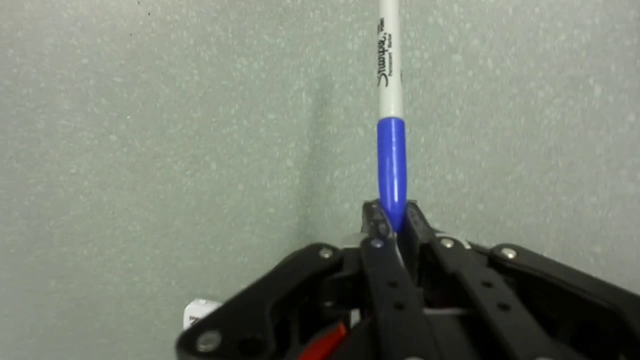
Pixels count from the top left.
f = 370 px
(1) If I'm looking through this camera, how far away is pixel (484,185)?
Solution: 12.3 in
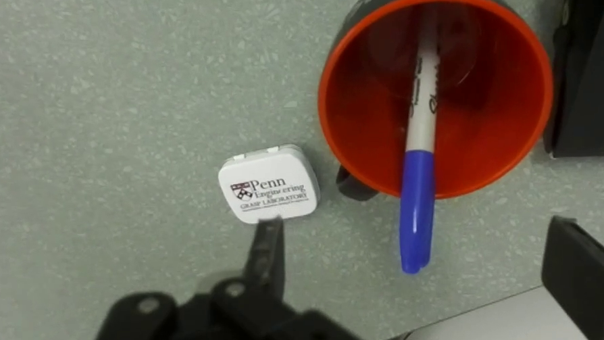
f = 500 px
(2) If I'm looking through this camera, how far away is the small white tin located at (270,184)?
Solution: 12.4 in
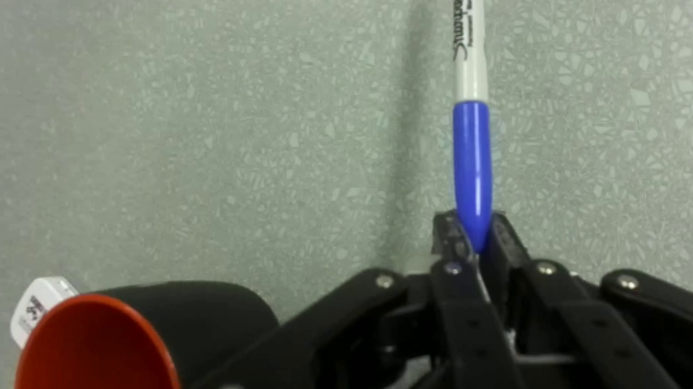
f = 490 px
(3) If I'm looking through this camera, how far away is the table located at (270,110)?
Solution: 10.7 in
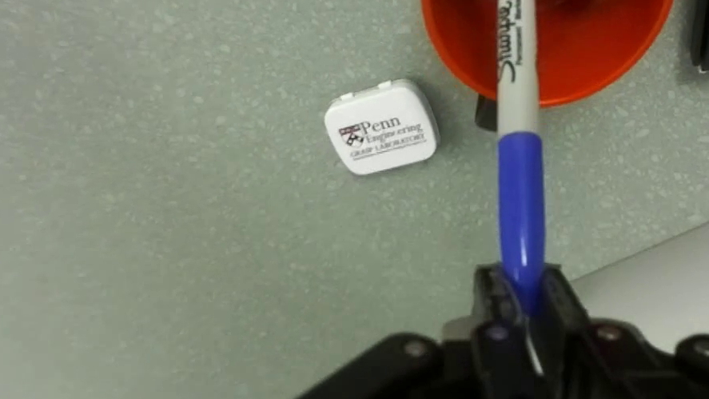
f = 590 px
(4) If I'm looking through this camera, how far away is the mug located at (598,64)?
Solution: 8.8 in
